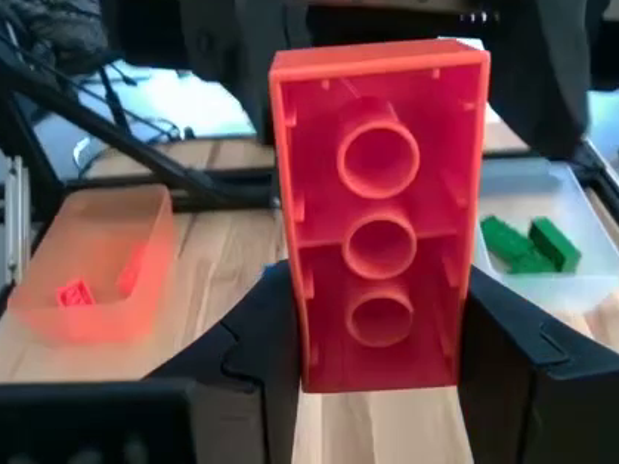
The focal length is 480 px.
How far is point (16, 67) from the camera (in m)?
0.52
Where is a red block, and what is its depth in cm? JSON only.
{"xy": [378, 104], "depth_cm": 7.7}
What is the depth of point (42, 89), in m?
0.54
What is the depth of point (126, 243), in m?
0.60
